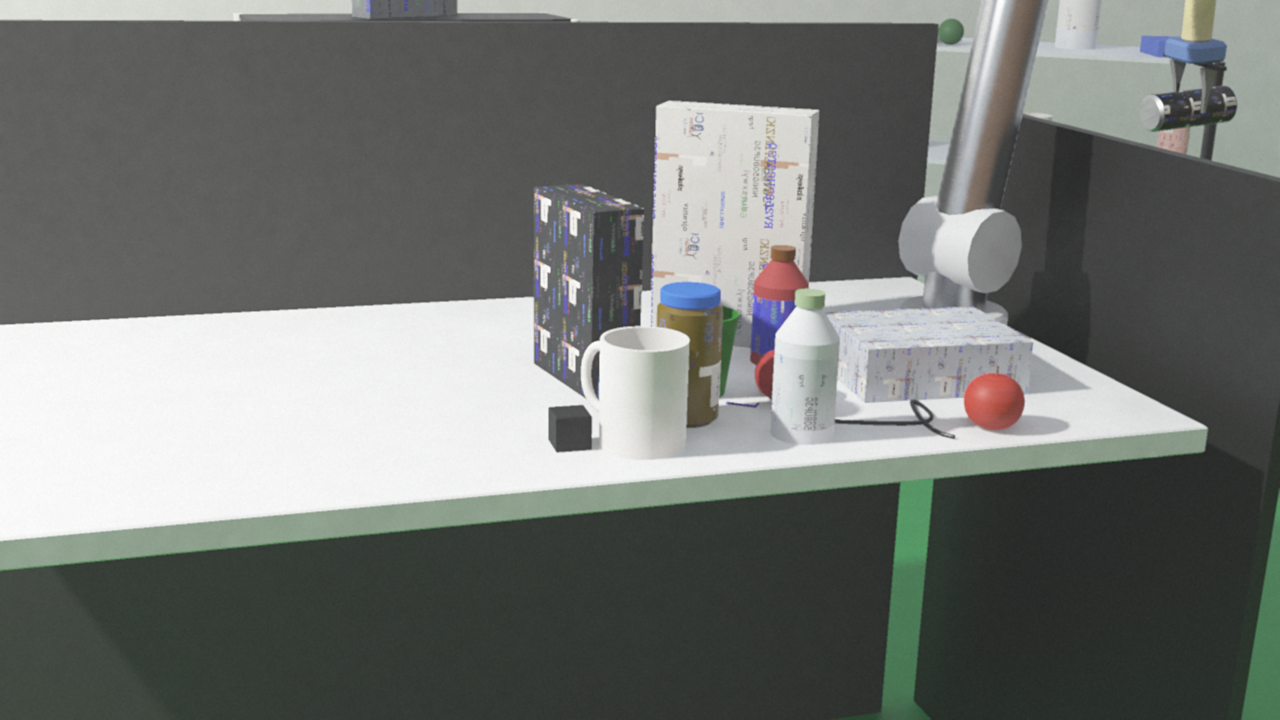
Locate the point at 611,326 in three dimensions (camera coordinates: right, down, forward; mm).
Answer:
(-31, -36, 1573)

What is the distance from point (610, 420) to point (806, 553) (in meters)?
0.923

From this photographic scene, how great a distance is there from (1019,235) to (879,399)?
37.0 cm

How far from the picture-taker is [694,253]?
1790 mm

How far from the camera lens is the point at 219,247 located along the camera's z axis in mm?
1868

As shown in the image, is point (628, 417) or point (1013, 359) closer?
point (628, 417)

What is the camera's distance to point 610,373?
55.66 inches

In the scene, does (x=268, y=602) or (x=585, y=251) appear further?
(x=268, y=602)

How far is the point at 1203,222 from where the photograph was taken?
5.468ft

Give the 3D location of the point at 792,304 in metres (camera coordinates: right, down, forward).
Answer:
(0.178, -0.065, 1.700)

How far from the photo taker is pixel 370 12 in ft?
8.752

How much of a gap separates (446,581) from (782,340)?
0.838m

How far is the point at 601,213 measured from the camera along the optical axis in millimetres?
1529

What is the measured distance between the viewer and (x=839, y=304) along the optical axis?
79.45 inches

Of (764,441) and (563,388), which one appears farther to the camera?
(563,388)

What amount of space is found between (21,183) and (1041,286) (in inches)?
52.33

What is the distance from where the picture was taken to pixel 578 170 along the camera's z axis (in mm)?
1981
